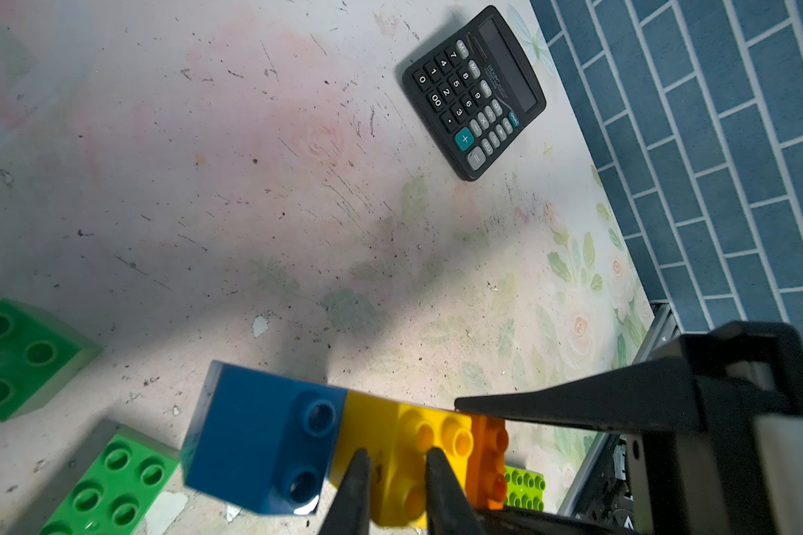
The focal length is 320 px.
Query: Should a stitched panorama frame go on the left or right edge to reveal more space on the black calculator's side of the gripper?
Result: right
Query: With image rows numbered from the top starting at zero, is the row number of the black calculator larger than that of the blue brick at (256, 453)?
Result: no
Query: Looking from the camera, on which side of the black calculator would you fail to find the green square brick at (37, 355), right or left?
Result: right
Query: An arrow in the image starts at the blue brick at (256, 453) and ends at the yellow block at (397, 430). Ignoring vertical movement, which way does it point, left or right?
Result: right
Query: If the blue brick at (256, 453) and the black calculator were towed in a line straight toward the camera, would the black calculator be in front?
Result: no
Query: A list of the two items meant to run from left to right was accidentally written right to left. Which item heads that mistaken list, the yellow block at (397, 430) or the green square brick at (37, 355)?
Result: the yellow block
